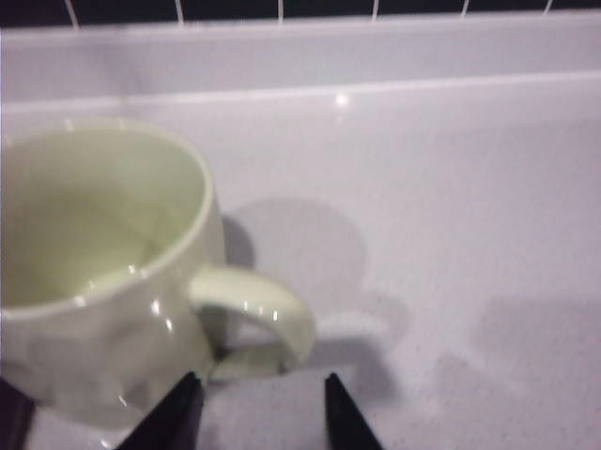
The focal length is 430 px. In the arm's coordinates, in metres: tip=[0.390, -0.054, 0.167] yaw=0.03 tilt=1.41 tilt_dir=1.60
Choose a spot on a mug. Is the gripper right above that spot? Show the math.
Mug: pixel (104, 272)
Going straight down, the gripper lands: below the picture
Error right in the picture ≈ -0.089 m
Error up in the picture ≈ 0.091 m
Picture right, in the arm's axes = (cos(yaw), sin(yaw)) = (cos(0.03), sin(0.03)) = (1.000, 0.030)
Picture up, in the arm's axes = (-sin(yaw), cos(yaw)) = (-0.030, 1.000)
Move = error right × picture right + error up × picture up = -0.089 × (1.000, 0.030) + 0.091 × (-0.030, 1.000) = (-0.092, 0.088) m
Target = tip + move = (0.390, -0.054) + (-0.092, 0.088) = (0.298, 0.034) m
Distance to move = √((-0.092)² + 0.088²) = 0.127 m
Lined up (within 0.02 m)? 0.127 ≥ 0.02, so no
